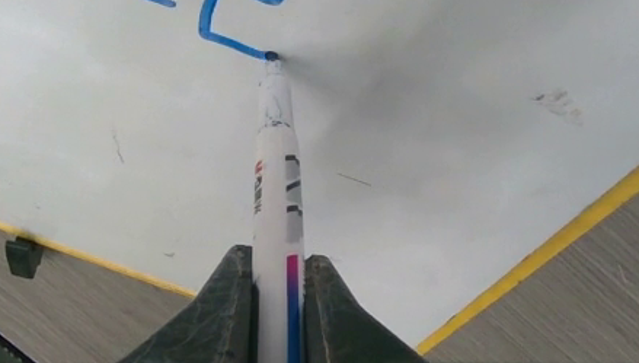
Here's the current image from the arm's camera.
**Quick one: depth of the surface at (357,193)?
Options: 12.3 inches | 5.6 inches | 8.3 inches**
8.3 inches

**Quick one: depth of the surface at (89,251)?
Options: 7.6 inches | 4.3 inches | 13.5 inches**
13.5 inches

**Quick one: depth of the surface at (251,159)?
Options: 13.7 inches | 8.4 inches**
8.4 inches

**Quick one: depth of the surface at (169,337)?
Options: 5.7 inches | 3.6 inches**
3.6 inches

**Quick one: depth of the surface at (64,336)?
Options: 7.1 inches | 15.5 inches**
15.5 inches

